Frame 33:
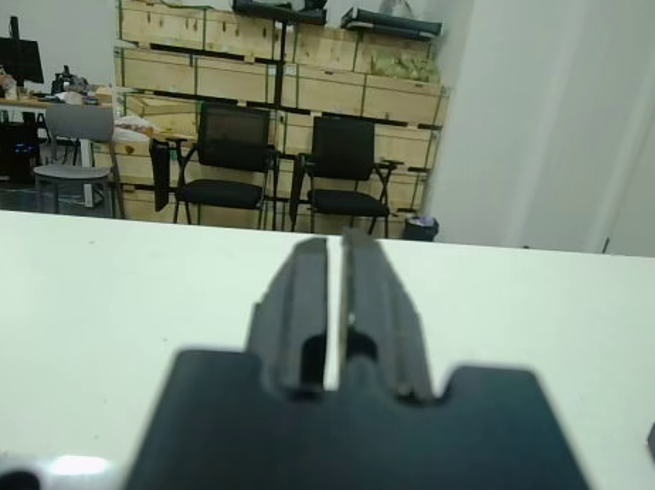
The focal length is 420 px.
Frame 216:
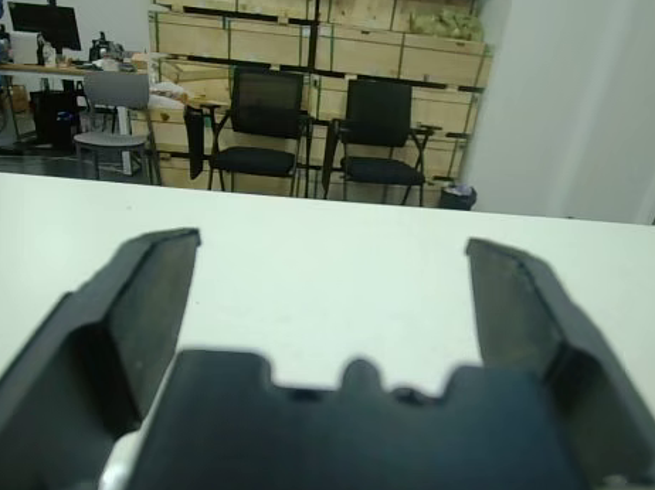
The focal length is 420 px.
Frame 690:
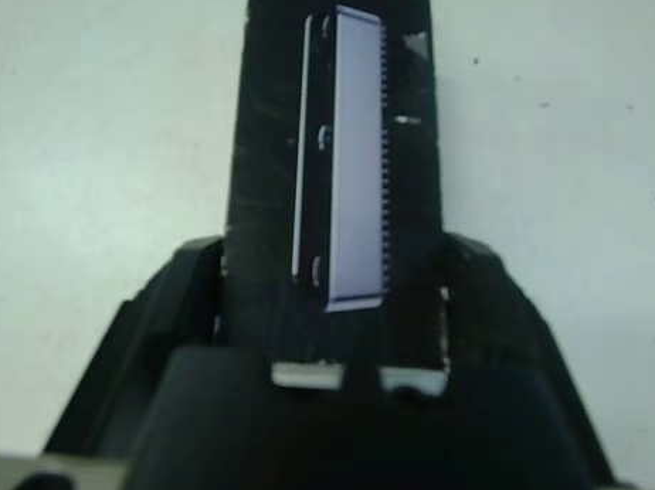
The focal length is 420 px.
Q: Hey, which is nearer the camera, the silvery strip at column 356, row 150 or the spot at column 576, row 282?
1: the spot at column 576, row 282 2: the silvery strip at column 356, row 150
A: 2: the silvery strip at column 356, row 150
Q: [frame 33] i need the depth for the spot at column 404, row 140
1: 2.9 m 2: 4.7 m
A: 1: 2.9 m
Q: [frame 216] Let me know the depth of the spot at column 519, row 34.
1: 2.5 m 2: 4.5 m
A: 1: 2.5 m
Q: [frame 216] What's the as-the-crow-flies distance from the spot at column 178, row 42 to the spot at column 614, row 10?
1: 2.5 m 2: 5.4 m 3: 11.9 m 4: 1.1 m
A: 1: 2.5 m
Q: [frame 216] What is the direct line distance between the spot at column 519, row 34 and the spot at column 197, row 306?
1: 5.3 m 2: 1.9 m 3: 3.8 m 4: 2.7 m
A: 4: 2.7 m
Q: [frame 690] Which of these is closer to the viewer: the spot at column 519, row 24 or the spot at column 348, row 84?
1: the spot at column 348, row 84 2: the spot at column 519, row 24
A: 1: the spot at column 348, row 84
